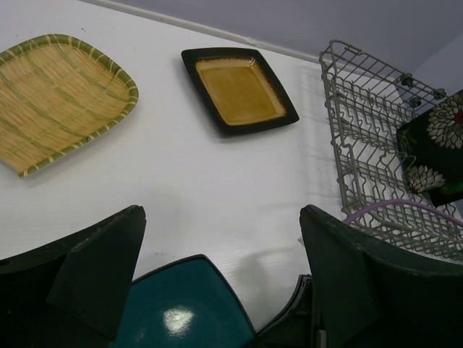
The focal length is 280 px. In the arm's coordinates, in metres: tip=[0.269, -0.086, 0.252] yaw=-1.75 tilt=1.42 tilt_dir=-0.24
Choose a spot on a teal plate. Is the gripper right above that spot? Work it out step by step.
Teal plate: pixel (184, 304)
Going straight down, the gripper lands at: (155, 278)
Error right in the picture ≈ 0.036 m
Error up in the picture ≈ -0.027 m
Picture right, in the arm's axes = (cos(yaw), sin(yaw)) = (cos(-1.75), sin(-1.75)) = (-0.178, -0.984)
Picture up, in the arm's axes = (-sin(yaw), cos(yaw)) = (0.984, -0.178)
Move = error right × picture right + error up × picture up = 0.036 × (-0.178, -0.984) + (-0.027) × (0.984, -0.178) = (-0.033, -0.031) m
Goal = tip + move = (0.269, -0.086) + (-0.033, -0.031) = (0.236, -0.117) m
Distance to move = √((-0.033)² + (-0.031)²) = 0.045 m
Lined up (within 0.02 m)? 0.045 ≥ 0.02, so no
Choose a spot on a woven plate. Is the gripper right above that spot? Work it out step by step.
Woven plate: pixel (65, 93)
Going straight down, the gripper lands at: (155, 278)
Error right in the picture ≈ -0.155 m
Error up in the picture ≈ 0.239 m
Picture right, in the arm's axes = (cos(yaw), sin(yaw)) = (cos(-1.75), sin(-1.75)) = (-0.178, -0.984)
Picture up, in the arm's axes = (-sin(yaw), cos(yaw)) = (0.984, -0.178)
Move = error right × picture right + error up × picture up = -0.155 × (-0.178, -0.984) + 0.239 × (0.984, -0.178) = (0.263, 0.110) m
Goal = tip + move = (0.269, -0.086) + (0.263, 0.110) = (0.532, 0.024) m
Distance to move = √(0.263² + 0.110²) = 0.285 m
Lined up (within 0.02 m)? 0.285 ≥ 0.02, so no
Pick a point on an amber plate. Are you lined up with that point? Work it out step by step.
Amber plate: pixel (247, 101)
Going straight down, the gripper lands at: (155, 278)
Error right in the picture ≈ 0.134 m
Error up in the picture ≈ 0.341 m
Picture right, in the arm's axes = (cos(yaw), sin(yaw)) = (cos(-1.75), sin(-1.75)) = (-0.178, -0.984)
Picture up, in the arm's axes = (-sin(yaw), cos(yaw)) = (0.984, -0.178)
Move = error right × picture right + error up × picture up = 0.134 × (-0.178, -0.984) + 0.341 × (0.984, -0.178) = (0.312, -0.193) m
Goal = tip + move = (0.269, -0.086) + (0.312, -0.193) = (0.581, -0.279) m
Distance to move = √(0.312² + (-0.193)²) = 0.367 m
Lined up (within 0.02 m)? 0.367 ≥ 0.02, so no
